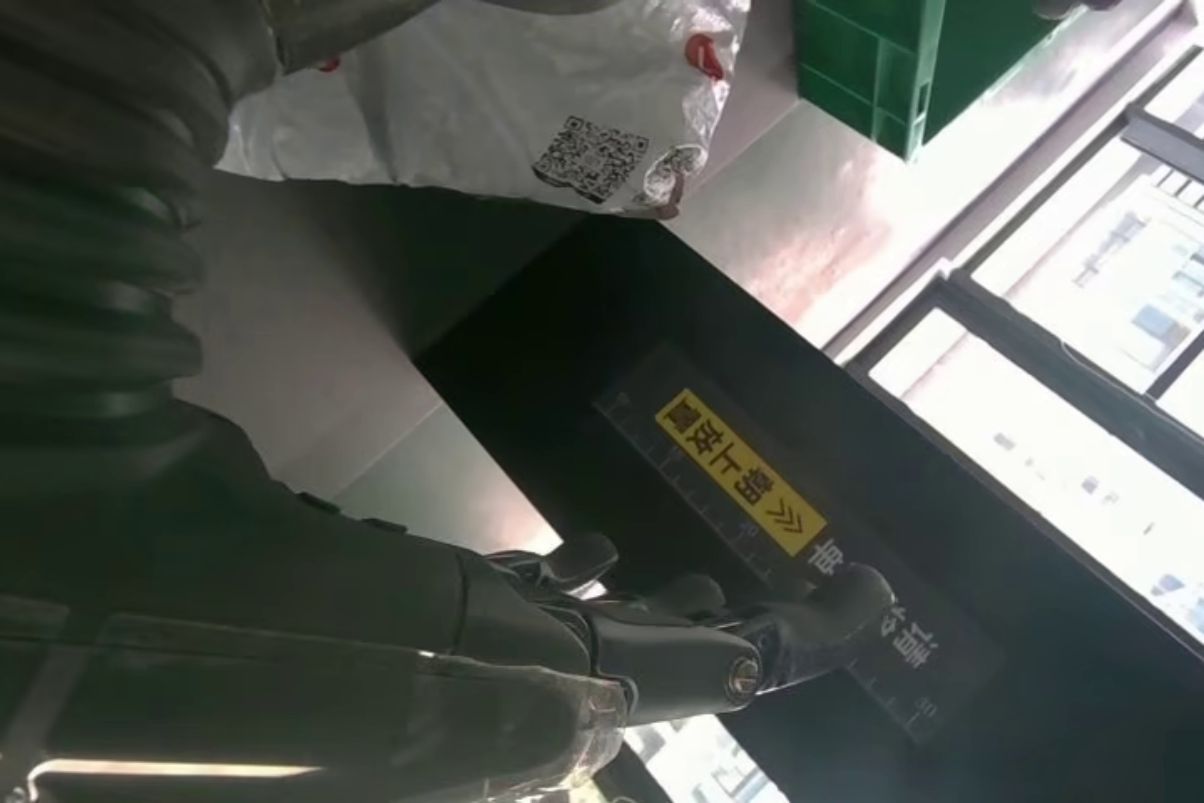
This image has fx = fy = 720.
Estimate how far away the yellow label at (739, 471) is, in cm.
31.6
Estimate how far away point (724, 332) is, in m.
0.334
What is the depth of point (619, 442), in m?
0.324
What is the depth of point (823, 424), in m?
0.306
